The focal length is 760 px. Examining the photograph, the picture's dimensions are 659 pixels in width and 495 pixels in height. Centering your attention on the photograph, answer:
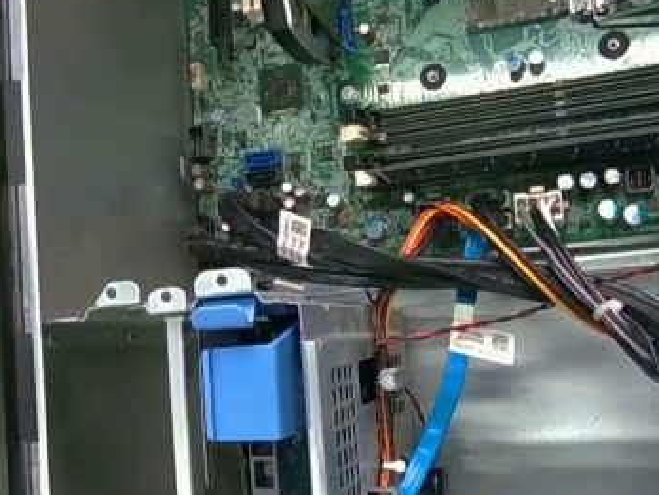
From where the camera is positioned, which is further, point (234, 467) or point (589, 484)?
point (589, 484)

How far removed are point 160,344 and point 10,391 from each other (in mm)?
119

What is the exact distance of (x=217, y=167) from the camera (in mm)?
373

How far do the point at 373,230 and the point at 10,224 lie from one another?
6.48 inches

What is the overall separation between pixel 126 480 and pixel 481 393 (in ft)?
0.528

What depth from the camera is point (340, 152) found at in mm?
356

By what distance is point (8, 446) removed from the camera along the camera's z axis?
8.30 inches

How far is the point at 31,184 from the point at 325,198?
15.7cm

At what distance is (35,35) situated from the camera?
0.773ft

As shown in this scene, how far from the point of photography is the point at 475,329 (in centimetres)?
28.6

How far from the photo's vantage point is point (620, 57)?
32.3 centimetres

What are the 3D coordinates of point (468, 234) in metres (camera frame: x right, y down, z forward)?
(0.058, -0.005, 0.322)

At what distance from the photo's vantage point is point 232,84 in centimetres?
37.5

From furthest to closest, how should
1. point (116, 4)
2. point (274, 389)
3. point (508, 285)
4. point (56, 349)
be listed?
point (116, 4) > point (508, 285) > point (56, 349) > point (274, 389)

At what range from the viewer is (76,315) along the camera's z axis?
243 mm

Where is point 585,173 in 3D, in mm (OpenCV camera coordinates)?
(103, -30, 311)

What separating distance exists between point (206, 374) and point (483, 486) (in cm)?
18.3

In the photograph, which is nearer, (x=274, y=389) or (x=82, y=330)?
(x=274, y=389)

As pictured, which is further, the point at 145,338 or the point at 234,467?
the point at 145,338

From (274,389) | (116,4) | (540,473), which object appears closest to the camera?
(274,389)

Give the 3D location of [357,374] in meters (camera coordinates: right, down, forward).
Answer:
(0.010, 0.045, 0.264)

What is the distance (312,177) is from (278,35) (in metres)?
0.077

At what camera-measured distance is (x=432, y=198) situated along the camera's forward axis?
1.045ft
